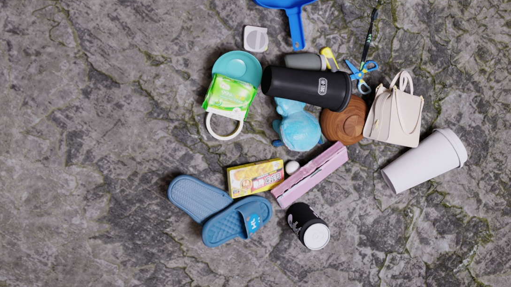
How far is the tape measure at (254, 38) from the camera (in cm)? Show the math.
Edge pixels: (256, 26), (256, 52)
Physical size across the line of sight ≈ 6.6 cm
Size in the image = 52 − 26 = 26 px
Focal length ≈ 430 px
Distance = focal length × physical size ÷ size in the image = 430 × 6.6 ÷ 26 = 109.2 cm
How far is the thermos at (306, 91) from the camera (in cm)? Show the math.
Edge pixels: (261, 78), (351, 93)
Physical size across the line of sight ≈ 22.3 cm
Size in the image = √((351 − 261)² + (93 − 78)²) = 91 px
Distance = focal length × physical size ÷ size in the image = 430 × 22.3 ÷ 91 = 105.4 cm
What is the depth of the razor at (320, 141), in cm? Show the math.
Edge pixels: (271, 144), (323, 139)
Physical size across the line of sight ≈ 14.1 cm
Size in the image = √((323 − 271)² + (144 − 139)²) = 52 px
Distance = focal length × physical size ÷ size in the image = 430 × 14.1 ÷ 52 = 116.6 cm
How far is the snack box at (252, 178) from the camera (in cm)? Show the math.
Edge pixels: (227, 183), (284, 171)
Physical size across the line of sight ≈ 15.1 cm
Size in the image = √((284 − 227)² + (183 − 171)²) = 58 px
Distance = focal length × physical size ÷ size in the image = 430 × 15.1 ÷ 58 = 111.9 cm
